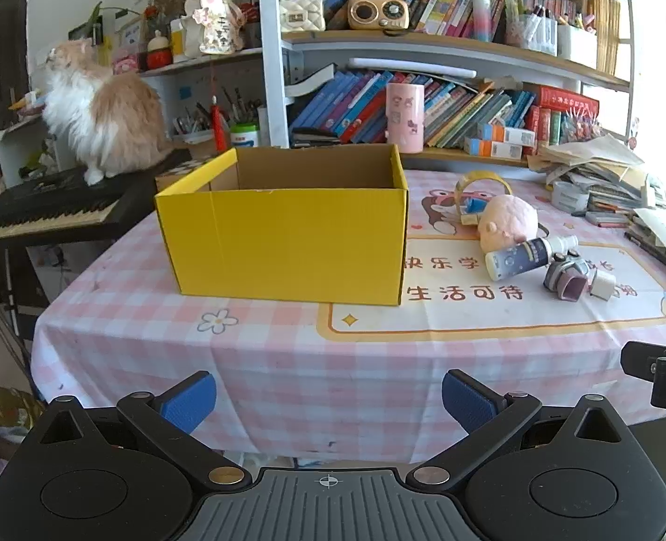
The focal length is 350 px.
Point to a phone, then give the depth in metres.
not visible

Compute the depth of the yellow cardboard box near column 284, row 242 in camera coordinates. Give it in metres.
about 0.315 m

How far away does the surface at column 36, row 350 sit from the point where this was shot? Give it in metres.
about 0.332 m

